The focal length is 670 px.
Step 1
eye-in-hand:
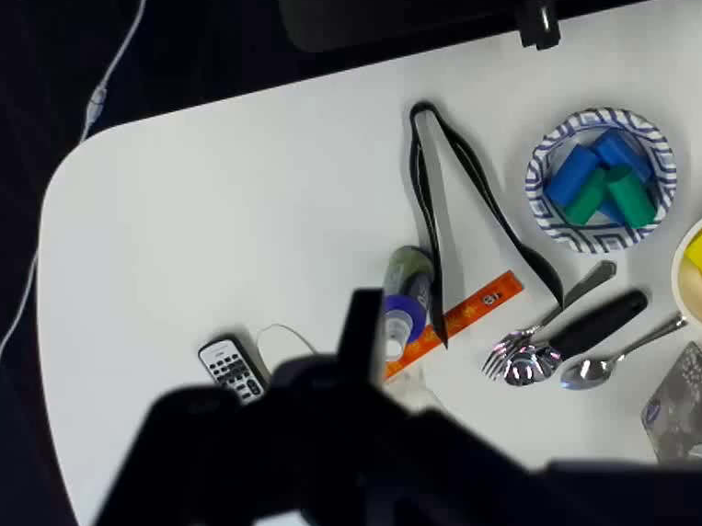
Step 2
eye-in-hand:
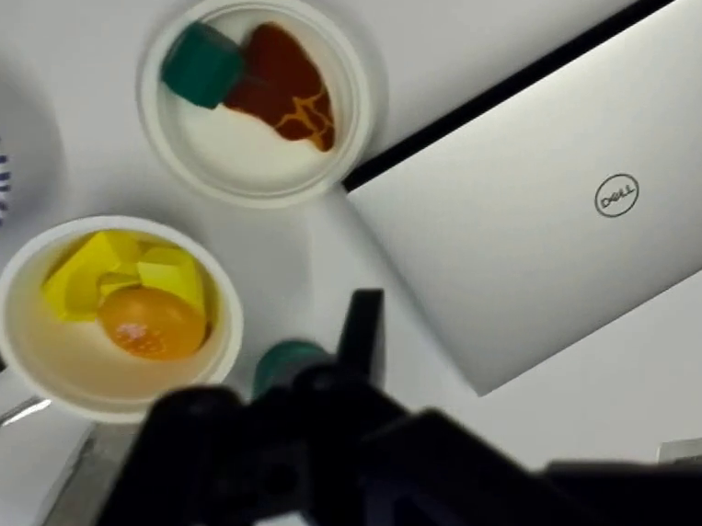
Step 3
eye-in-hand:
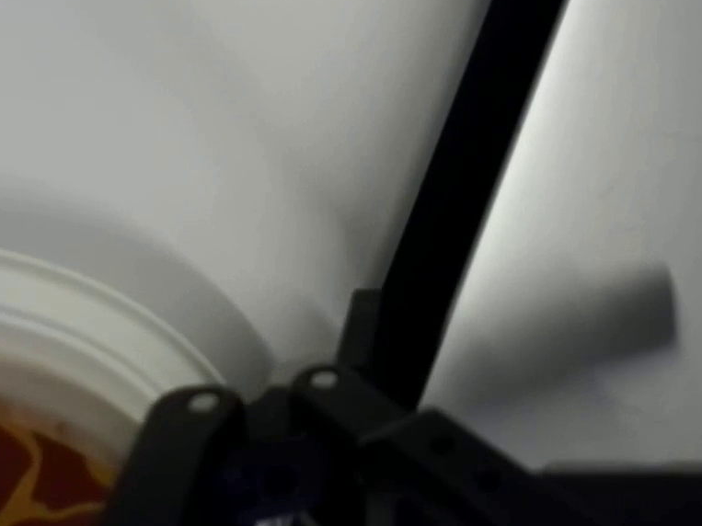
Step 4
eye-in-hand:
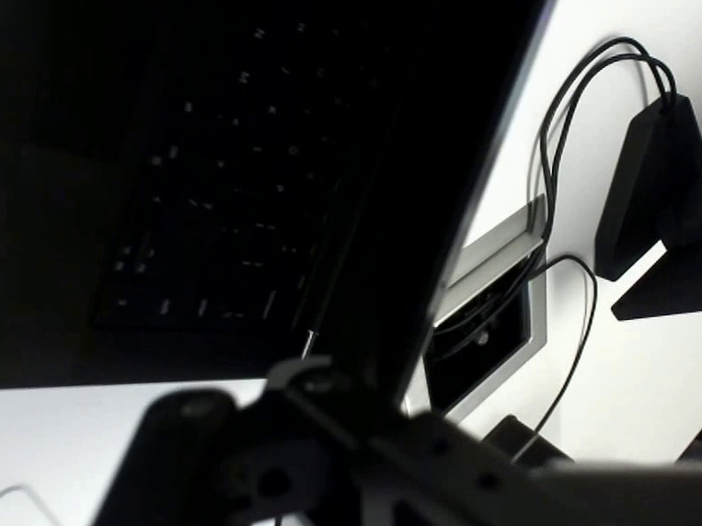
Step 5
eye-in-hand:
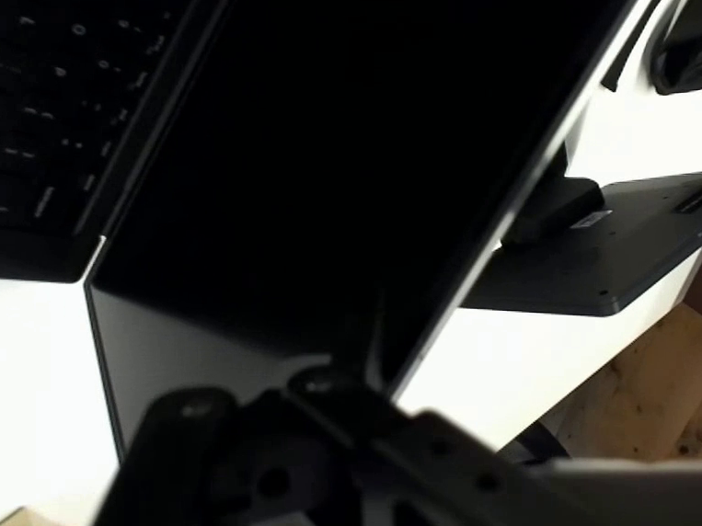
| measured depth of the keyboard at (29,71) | 0.258m |
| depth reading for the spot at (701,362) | 1.662m |
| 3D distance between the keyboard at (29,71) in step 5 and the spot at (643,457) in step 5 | 2.083m |
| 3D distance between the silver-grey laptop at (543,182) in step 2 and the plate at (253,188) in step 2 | 0.209m |
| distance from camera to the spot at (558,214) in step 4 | 0.521m |
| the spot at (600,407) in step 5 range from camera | 2.050m |
